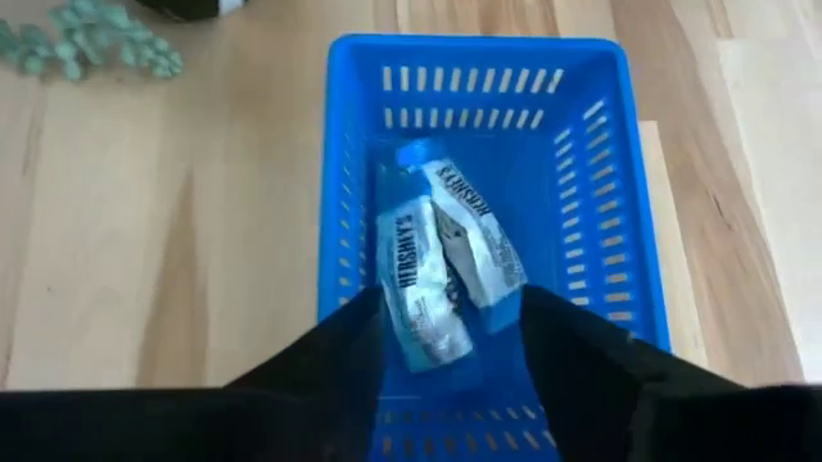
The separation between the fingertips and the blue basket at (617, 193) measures 8.8 cm.
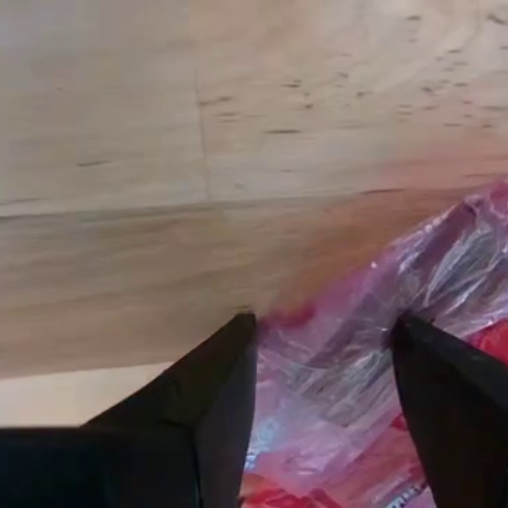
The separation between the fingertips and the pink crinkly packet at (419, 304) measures 2.1 cm.
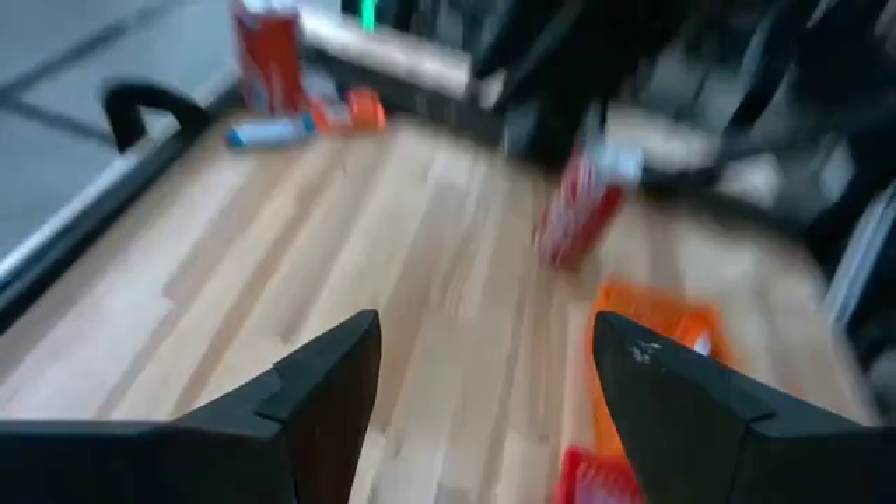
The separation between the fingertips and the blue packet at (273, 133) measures 45.0 cm.
